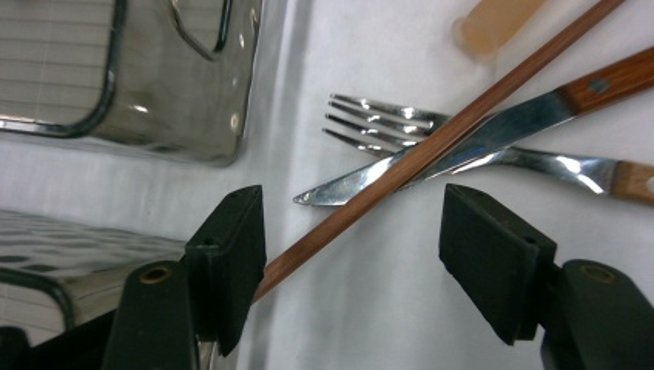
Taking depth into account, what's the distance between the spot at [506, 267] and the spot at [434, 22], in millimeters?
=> 108 millimeters.
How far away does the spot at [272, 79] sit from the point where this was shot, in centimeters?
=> 14.8 centimeters.
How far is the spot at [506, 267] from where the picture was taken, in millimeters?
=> 72 millimeters.
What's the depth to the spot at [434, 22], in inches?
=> 5.4 inches.
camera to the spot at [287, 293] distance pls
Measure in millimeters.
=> 142 millimeters.
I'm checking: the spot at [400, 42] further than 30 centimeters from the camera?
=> No.
